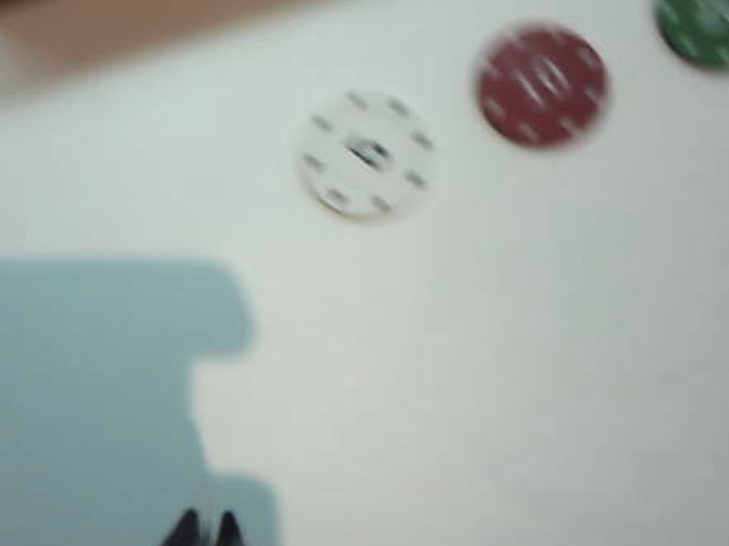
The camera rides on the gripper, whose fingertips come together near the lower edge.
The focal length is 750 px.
Q: Is the white chip located at (364,151) inside 9 cm of the manipulator's finger tips?
A: No.
